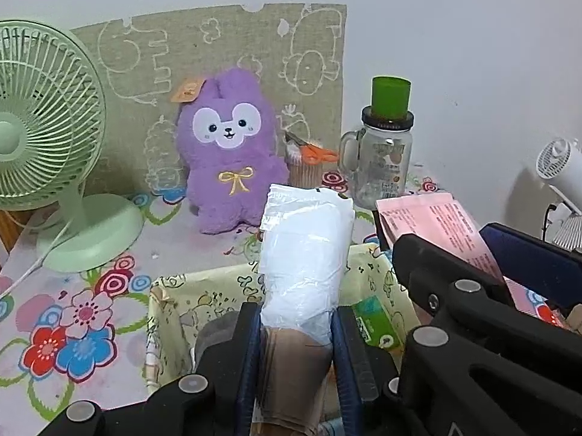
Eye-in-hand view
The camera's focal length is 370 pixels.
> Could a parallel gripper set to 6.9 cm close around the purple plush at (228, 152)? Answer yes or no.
No
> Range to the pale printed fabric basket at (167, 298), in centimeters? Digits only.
28.1
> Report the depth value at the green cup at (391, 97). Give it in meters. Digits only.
0.450
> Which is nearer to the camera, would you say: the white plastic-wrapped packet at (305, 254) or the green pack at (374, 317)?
white plastic-wrapped packet
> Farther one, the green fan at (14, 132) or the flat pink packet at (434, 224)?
green fan
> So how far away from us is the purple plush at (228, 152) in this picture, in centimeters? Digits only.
46.4
